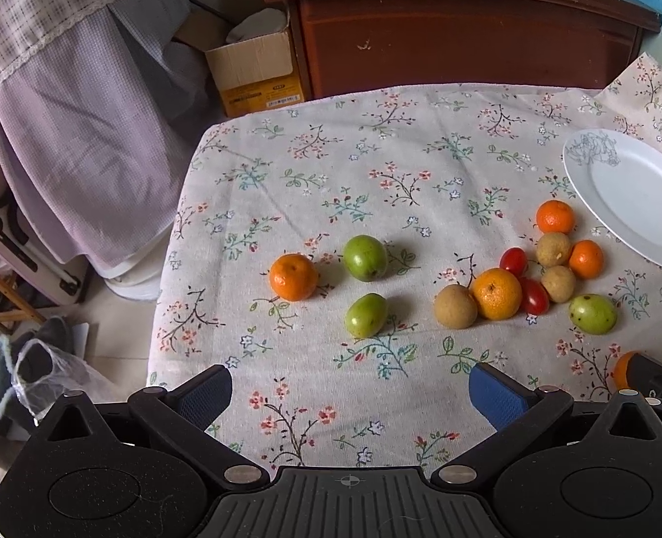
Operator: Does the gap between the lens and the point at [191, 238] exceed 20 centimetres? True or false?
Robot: true
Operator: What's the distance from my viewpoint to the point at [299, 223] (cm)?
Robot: Depth: 30.4 centimetres.
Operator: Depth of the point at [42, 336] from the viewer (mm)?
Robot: It's about 578 millimetres away.
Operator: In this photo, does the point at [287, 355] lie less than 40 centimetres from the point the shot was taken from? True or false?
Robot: true
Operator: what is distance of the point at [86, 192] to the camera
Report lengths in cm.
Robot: Maybe 47.0 centimetres.
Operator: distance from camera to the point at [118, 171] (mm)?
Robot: I'd say 481 millimetres.
